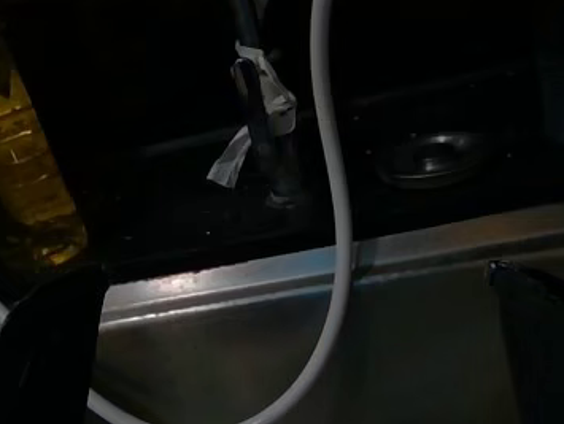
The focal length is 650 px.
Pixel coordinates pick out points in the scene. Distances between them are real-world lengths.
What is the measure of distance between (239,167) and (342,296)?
0.111 metres

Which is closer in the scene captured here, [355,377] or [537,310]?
[537,310]

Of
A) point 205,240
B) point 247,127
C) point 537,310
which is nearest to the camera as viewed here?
point 537,310

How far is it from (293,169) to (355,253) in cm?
7.4

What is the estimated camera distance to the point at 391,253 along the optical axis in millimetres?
437

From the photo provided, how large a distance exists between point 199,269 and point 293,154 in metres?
0.108

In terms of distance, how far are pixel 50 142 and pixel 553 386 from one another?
1.558 feet

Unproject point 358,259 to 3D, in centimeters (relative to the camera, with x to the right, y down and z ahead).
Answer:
(5.0, 3.2, 44.3)

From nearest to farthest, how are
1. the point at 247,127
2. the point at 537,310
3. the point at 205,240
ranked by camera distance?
the point at 537,310, the point at 247,127, the point at 205,240

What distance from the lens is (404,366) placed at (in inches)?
17.87

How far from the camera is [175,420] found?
0.491m

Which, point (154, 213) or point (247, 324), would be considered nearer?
point (247, 324)

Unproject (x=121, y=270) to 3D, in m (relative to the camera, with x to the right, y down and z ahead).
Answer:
(-0.123, 0.044, 0.490)

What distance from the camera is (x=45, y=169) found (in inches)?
19.56

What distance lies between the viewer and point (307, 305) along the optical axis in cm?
44.8

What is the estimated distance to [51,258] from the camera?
1.703ft

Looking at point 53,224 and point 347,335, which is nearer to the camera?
point 347,335

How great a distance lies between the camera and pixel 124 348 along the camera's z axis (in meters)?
0.472

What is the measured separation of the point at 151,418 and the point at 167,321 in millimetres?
85

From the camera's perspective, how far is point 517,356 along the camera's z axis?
10.3 centimetres

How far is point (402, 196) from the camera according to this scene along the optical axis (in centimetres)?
46.5

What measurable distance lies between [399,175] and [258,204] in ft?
0.368

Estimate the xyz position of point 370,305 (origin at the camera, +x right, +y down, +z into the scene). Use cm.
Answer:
(5.8, 6.2, 44.0)
